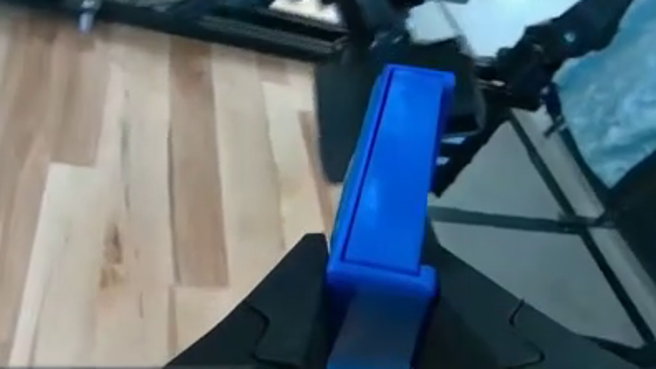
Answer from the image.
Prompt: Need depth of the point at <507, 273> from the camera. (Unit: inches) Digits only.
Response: 80.9

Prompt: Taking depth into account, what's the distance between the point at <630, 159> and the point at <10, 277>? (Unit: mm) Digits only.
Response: 2801

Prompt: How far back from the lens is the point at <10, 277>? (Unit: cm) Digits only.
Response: 33.1

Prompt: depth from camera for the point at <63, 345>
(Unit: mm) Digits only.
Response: 317

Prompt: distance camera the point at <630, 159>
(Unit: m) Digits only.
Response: 2.592

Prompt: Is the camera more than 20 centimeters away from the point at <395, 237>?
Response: Nope.

